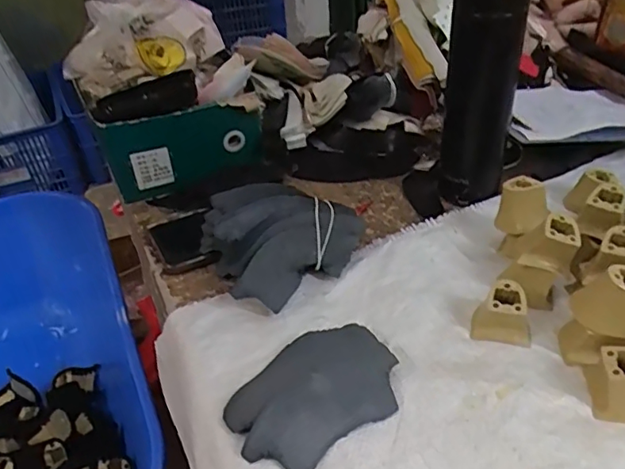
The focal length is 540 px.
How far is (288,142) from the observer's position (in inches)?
25.67

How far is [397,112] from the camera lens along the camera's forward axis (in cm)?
70.2

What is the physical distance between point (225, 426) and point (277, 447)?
0.145 feet

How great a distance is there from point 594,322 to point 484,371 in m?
0.086

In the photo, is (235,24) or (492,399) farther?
(235,24)

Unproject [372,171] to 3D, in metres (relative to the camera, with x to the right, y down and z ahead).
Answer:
(0.071, -0.075, 0.641)

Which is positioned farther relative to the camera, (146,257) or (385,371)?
(146,257)

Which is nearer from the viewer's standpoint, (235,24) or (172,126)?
(172,126)

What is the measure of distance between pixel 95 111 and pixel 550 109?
517 mm

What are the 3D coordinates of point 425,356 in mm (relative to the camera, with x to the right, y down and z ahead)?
(87, 94, 416)

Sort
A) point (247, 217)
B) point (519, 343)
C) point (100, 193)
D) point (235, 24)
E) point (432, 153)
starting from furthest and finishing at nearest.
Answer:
1. point (235, 24)
2. point (100, 193)
3. point (432, 153)
4. point (247, 217)
5. point (519, 343)

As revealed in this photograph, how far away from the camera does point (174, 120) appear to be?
1.895ft

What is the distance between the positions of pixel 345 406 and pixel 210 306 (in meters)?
0.154

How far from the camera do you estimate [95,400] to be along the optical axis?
0.666 meters

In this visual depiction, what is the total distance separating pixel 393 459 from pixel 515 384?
0.355 feet

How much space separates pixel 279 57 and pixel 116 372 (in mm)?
466

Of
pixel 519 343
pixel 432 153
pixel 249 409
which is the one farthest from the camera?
pixel 432 153

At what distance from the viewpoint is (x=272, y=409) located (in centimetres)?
36.6

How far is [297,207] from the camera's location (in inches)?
18.83

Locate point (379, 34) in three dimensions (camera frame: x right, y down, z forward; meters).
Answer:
(0.094, -0.281, 0.759)

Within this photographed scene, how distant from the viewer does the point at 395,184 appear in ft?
2.042

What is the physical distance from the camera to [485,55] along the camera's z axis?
50.6 centimetres

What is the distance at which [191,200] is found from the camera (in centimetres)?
61.4
